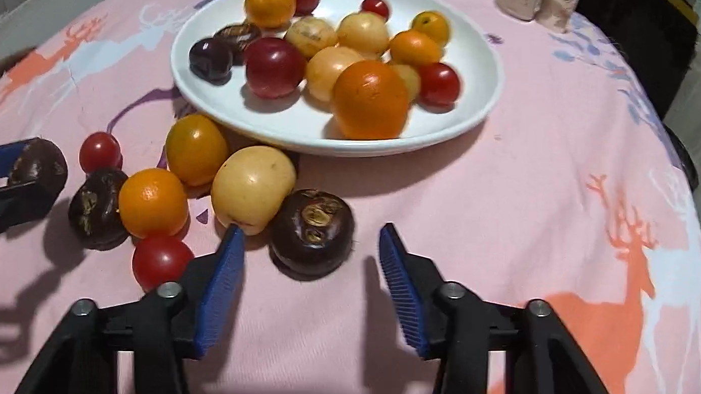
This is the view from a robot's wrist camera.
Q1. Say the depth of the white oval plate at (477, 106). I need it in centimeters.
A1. 17.3

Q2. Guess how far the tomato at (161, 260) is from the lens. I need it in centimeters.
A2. 11.6

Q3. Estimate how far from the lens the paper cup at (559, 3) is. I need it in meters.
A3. 0.312

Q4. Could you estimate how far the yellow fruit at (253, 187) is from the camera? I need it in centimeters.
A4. 12.9

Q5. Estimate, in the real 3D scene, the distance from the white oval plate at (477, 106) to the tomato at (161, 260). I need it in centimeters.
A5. 19.2

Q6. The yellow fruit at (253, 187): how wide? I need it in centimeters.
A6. 3.2

